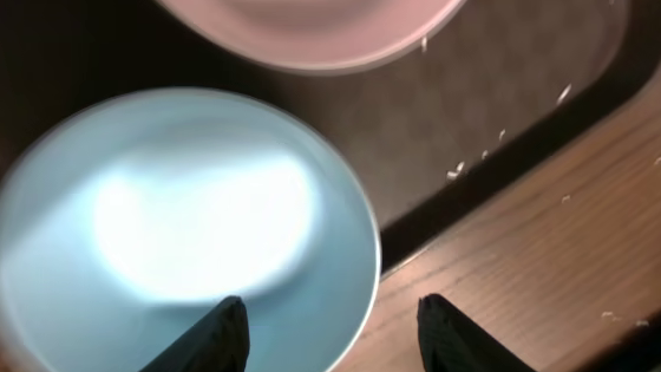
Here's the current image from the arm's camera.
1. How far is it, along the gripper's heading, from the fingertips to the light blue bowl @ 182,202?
5.5 cm in the pointing direction.
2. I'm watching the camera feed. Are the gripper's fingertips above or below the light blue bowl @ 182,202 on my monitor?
In the image, the gripper's fingertips are below the light blue bowl @ 182,202.
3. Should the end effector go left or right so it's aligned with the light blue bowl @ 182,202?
Left, as far as I can tell.
